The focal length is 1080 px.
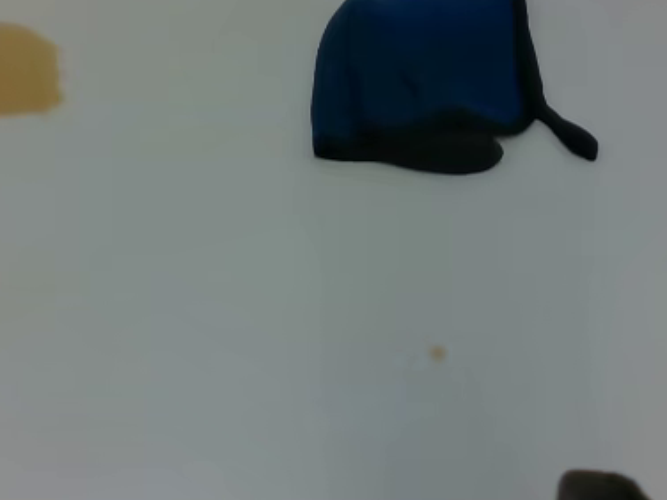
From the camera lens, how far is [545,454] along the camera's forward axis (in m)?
0.494

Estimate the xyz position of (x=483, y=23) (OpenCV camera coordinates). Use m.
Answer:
(0.085, -0.128, 0.619)

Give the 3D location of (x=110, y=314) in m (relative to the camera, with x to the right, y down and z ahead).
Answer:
(-0.110, 0.032, 0.526)

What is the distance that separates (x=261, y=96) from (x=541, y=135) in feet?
0.506

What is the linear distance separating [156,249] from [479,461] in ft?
0.627

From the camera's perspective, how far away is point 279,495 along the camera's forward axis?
1.576ft

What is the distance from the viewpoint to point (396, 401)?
506 millimetres

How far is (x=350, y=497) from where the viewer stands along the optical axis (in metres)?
0.481

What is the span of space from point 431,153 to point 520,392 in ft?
0.462

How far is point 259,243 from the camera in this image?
1.804ft

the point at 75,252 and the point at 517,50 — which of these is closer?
the point at 75,252

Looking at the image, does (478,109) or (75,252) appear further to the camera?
(478,109)

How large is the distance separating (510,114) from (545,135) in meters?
0.022

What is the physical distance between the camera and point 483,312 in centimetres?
53.2

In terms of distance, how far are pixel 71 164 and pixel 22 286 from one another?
0.078 metres

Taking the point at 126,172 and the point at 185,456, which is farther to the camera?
the point at 126,172

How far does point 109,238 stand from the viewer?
549mm

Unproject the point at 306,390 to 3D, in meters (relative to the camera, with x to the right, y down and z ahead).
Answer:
(-0.013, 0.067, 0.507)

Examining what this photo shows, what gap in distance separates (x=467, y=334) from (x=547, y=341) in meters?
0.038

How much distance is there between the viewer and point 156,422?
0.497m

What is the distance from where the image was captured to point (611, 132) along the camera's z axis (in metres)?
0.592

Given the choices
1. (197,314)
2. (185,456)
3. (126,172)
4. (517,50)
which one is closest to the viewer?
(185,456)

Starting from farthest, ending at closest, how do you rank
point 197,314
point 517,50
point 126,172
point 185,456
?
1. point 517,50
2. point 126,172
3. point 197,314
4. point 185,456
